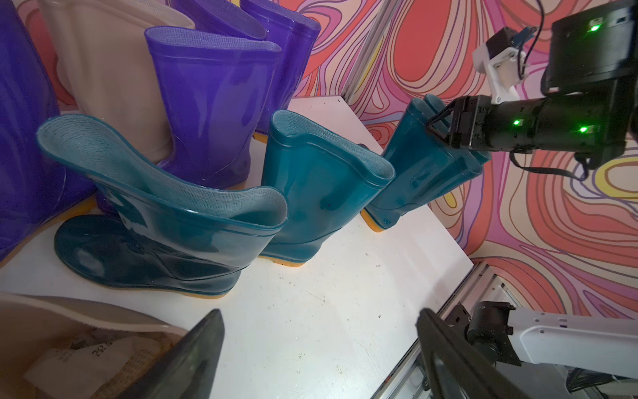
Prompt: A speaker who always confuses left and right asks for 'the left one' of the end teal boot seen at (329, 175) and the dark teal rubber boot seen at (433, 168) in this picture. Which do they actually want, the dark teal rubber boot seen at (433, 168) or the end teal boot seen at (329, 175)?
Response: the dark teal rubber boot

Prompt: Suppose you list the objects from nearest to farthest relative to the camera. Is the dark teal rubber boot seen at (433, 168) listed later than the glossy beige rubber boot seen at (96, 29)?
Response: yes

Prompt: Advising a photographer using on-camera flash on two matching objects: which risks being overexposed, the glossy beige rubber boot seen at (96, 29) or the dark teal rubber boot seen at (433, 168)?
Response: the glossy beige rubber boot

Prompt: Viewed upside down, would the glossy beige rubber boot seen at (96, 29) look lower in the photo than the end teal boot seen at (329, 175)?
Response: yes

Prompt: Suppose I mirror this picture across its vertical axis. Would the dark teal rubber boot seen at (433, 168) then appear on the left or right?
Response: left

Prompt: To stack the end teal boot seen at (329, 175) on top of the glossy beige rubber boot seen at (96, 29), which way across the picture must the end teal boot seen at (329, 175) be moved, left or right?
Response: left

